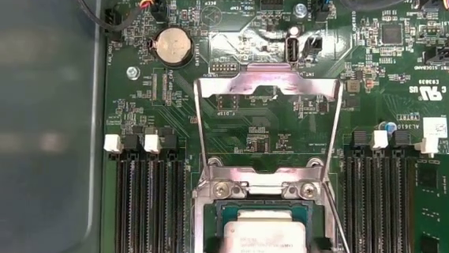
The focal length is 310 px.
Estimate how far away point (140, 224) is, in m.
0.170
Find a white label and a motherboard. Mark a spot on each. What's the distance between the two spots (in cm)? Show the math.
White label: pixel (434, 126), depth ≈ 17.2 cm
Motherboard: pixel (251, 107), depth ≈ 17.5 cm
Difference across the image ≈ 10.2 cm
Depth difference = 17.5 - 17.2 = 0.3 cm
Straight-line distance = √(difference across the image² + depth difference²) = √(10.2² + 0.3²) = 10.2 cm
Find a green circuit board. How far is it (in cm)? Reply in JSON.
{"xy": [381, 53], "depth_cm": 17.5}
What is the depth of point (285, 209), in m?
0.164
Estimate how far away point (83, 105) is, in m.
0.161
